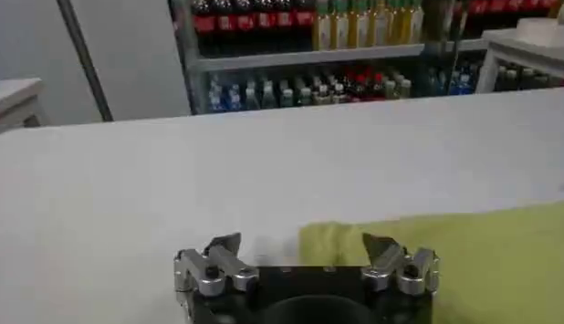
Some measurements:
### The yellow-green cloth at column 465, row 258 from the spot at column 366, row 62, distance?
125.1 cm

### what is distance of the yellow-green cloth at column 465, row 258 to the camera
23.0 cm

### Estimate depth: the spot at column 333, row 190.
31.3 cm

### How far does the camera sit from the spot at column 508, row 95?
50.6 cm

